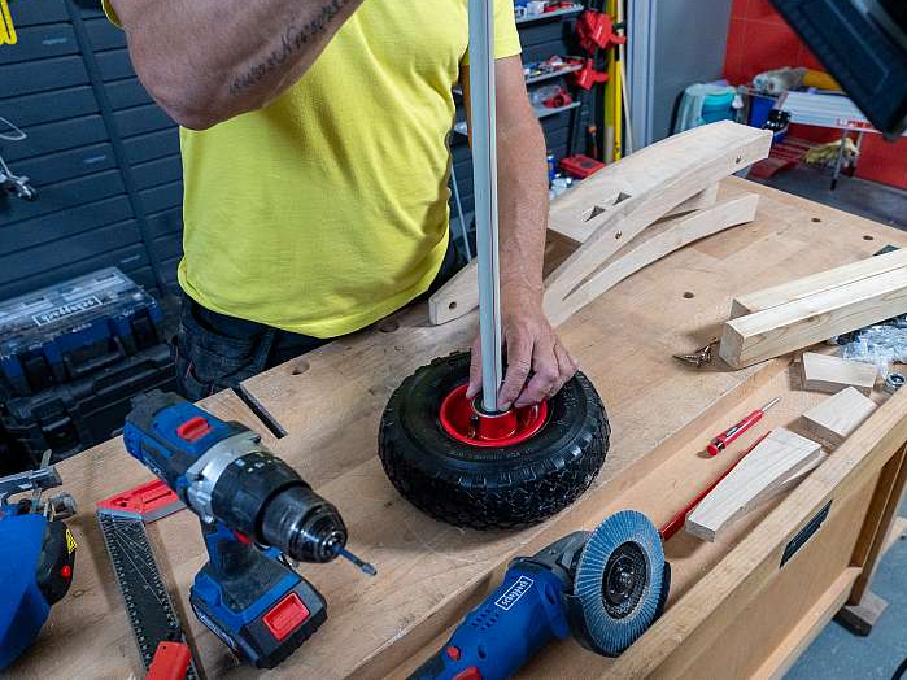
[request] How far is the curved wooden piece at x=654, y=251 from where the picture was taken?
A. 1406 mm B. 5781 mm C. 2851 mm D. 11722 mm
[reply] A
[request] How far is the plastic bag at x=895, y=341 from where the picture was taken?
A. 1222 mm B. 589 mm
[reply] A
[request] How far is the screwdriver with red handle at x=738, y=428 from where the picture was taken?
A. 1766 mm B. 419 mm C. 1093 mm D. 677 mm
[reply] C
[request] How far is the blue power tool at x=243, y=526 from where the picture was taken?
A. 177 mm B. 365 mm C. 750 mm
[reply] C
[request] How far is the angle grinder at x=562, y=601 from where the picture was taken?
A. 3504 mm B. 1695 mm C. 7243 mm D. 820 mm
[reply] D
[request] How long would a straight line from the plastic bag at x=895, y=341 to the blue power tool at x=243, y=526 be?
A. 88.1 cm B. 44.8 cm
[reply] A
